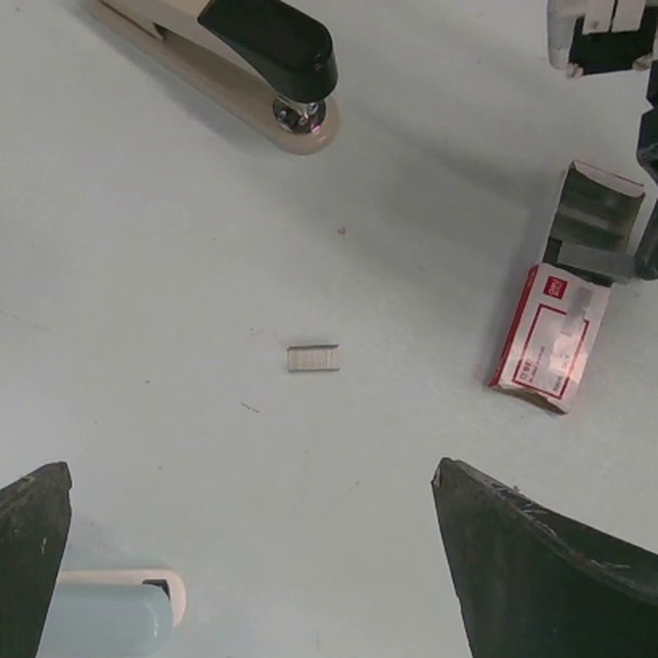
What's the red-and-white box seen at (x=560, y=312)'s width, in centimeters? Round it. Number only. Answer: 4
Let me know the length of the red-and-white box seen at (x=560, y=312). Answer in centimeters. Round it. Number only. Answer: 7
